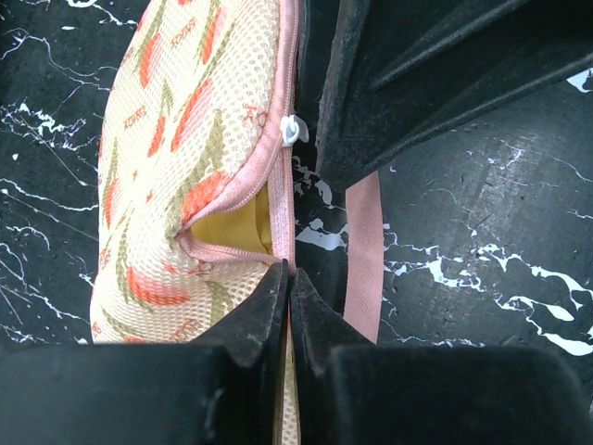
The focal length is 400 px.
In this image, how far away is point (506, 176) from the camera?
238 millimetres

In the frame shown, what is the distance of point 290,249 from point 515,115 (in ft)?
0.58

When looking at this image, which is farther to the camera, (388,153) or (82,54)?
(82,54)

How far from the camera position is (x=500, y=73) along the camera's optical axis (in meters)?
0.10

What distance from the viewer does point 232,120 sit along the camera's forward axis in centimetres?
13.4

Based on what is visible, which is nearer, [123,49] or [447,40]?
[447,40]

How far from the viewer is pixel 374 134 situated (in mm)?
114

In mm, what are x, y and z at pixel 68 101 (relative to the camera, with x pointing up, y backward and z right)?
(87, -287, -165)

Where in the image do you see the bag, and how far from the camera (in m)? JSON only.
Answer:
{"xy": [187, 111], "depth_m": 0.149}

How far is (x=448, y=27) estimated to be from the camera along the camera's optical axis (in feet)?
0.31

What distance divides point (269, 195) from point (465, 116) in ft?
0.23

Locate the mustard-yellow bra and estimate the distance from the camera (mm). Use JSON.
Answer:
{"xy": [233, 227], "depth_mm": 146}

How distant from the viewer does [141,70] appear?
222 millimetres

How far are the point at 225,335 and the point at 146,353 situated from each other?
0.05 meters

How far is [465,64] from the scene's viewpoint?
103mm

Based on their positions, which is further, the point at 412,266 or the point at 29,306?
the point at 29,306

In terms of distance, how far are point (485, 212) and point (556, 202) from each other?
4.0 cm

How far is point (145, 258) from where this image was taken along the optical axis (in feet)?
0.48

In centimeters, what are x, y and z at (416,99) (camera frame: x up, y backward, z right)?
(3.3, -10.9, 3.2)
